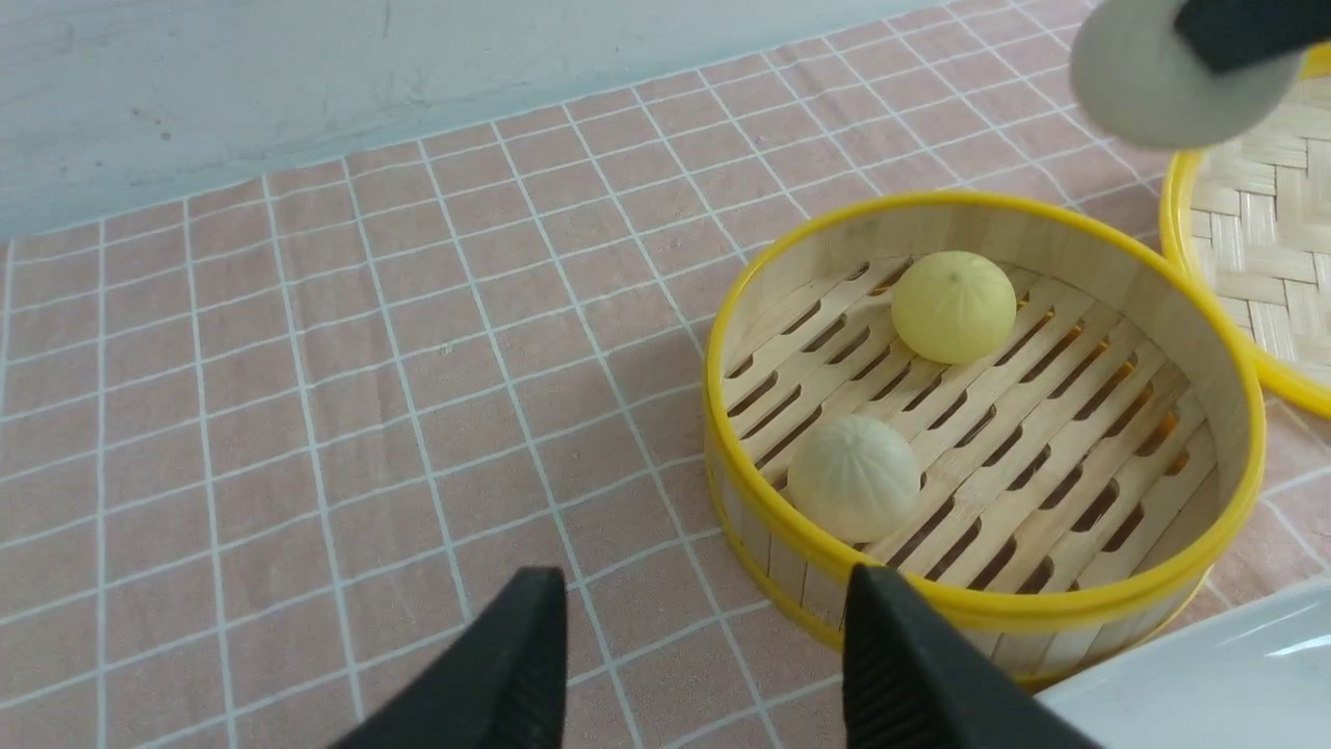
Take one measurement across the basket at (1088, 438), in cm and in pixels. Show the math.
Physical size ≈ 21.3 cm
Opposite edges: (706, 379), (1259, 487)
Apparent size = sqrt((1259 - 706)^2 + (487 - 379)^2) = 563 px
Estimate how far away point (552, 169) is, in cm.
58.9
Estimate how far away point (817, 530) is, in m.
0.346
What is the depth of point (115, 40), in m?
0.505
